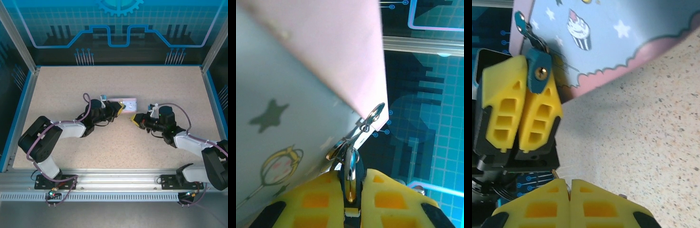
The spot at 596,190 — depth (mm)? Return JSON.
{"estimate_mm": 78}
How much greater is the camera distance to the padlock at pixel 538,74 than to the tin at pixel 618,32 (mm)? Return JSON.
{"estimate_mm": 31}
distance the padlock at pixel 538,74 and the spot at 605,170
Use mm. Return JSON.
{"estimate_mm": 268}
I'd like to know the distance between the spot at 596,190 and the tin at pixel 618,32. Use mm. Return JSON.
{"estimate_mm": 67}
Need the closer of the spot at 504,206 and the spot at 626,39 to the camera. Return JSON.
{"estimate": "spot at 504,206"}
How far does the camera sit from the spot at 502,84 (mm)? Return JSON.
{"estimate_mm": 120}
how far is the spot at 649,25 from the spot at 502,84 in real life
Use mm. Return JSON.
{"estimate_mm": 87}
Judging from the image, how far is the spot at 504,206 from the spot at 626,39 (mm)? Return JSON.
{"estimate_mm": 81}
